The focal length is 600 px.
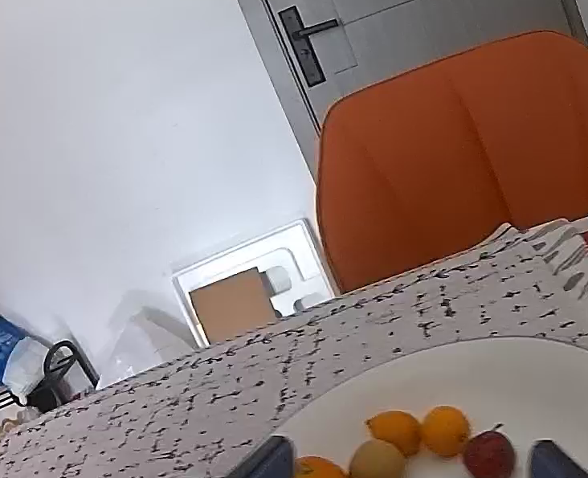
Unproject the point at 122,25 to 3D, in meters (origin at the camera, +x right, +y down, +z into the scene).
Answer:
(-0.533, -0.642, 1.684)

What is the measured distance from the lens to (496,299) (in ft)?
1.348

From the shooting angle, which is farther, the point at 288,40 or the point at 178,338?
the point at 178,338

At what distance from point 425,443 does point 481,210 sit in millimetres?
525

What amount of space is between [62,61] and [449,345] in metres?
1.758

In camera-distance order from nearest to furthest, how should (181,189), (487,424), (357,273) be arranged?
1. (487,424)
2. (357,273)
3. (181,189)

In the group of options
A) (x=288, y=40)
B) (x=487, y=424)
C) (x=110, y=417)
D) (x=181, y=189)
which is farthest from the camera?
(x=181, y=189)

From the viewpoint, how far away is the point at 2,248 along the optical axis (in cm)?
195.5

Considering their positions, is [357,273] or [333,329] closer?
[333,329]

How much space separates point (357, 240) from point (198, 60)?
1.167 meters

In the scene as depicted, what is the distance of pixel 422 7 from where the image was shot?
5.148ft

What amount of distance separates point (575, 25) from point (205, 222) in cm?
124.4

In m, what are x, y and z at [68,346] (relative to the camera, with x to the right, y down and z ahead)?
(-0.799, 0.350, 1.978)

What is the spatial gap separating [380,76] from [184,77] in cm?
56.7

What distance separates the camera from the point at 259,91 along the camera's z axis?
5.573 feet

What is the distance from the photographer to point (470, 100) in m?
0.774

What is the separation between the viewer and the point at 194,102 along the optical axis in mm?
1732

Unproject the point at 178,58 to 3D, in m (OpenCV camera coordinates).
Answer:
(-0.351, -0.530, 1.697)

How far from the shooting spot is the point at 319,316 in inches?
21.07

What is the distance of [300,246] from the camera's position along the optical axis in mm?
1797

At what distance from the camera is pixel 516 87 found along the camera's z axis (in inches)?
29.49

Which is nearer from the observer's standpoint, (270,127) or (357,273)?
(357,273)

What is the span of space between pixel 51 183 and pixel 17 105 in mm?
286
